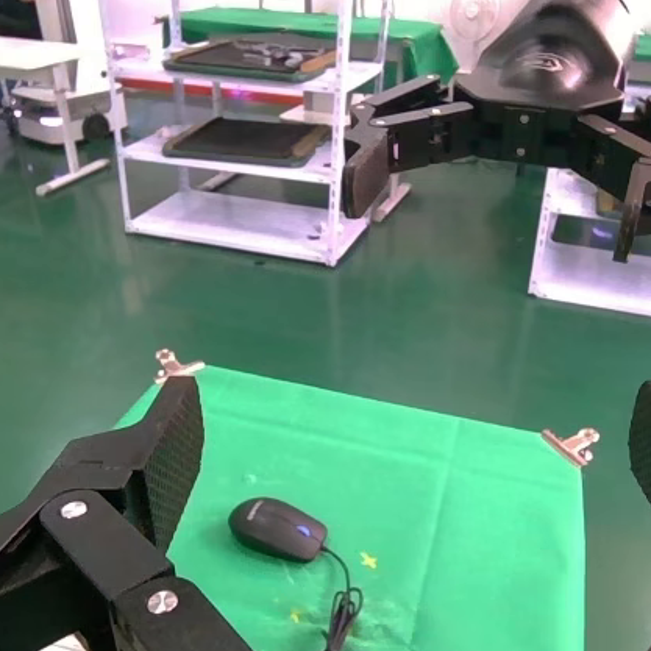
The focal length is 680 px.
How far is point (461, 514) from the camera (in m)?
0.773
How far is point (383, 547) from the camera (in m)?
0.727
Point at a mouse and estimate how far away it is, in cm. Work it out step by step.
Position in the image: (273, 528)
Endpoints: (268, 554), (285, 502)
Span in the image = sqrt((285 - 268)**2 + (554 - 502)**2) = 55 px
True span ~ 5.4 cm
Distance = focal length * true span / span in the image = 680 * 5.4 / 55 = 66.8 cm
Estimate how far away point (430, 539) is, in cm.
73.9
